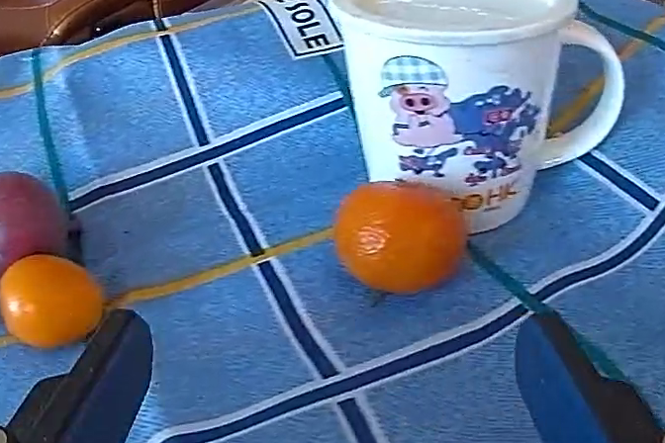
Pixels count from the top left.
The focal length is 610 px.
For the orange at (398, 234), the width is 1.8 inches.
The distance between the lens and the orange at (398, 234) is 8.2 inches.
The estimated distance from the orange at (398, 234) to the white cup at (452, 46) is 2.6 inches.
